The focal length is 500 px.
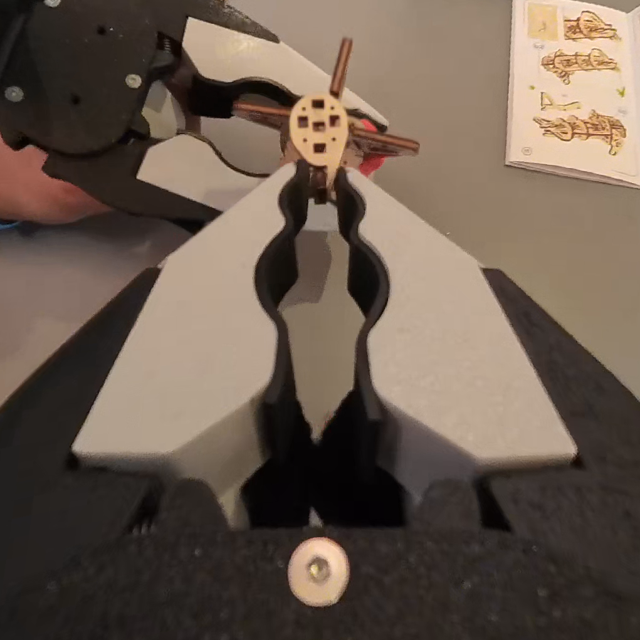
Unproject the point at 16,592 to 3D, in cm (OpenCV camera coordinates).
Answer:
(-3.1, 2.6, 5.9)

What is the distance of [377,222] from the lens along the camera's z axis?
10.6cm

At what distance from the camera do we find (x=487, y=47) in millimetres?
345

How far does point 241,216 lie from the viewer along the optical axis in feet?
0.353

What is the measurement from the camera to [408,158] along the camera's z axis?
0.317 meters

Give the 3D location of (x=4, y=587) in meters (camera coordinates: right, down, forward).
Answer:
(-0.032, 0.026, 0.059)

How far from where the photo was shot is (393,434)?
0.240ft

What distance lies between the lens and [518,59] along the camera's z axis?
0.334 metres

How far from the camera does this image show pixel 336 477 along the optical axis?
0.265 m

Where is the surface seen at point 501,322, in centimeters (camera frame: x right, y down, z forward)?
(3.0, -0.1, 8.5)

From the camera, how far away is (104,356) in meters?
0.081

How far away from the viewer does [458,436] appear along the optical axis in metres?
0.070
